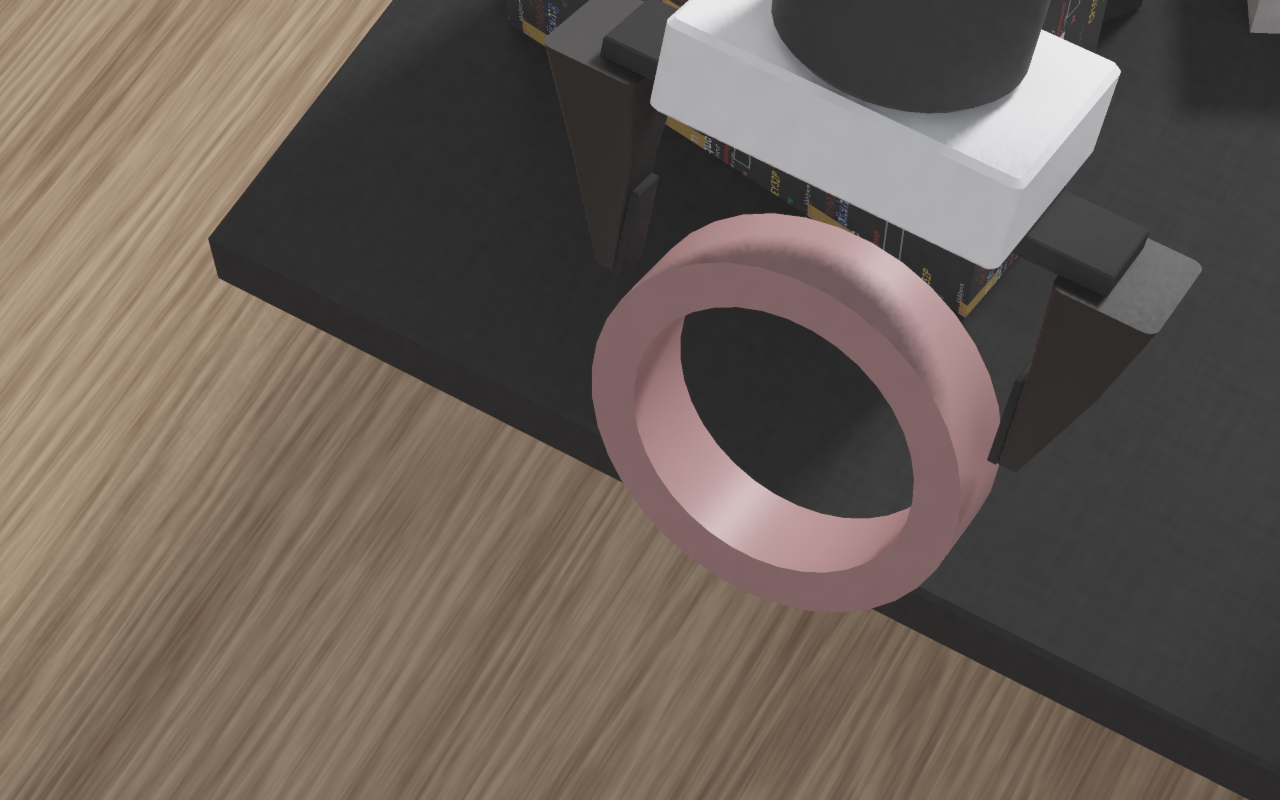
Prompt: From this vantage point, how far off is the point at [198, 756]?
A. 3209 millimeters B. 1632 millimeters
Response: B

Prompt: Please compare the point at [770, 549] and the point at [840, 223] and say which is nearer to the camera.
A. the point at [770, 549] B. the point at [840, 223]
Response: A

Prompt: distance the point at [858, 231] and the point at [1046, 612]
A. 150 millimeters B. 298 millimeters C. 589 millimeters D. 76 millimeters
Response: A

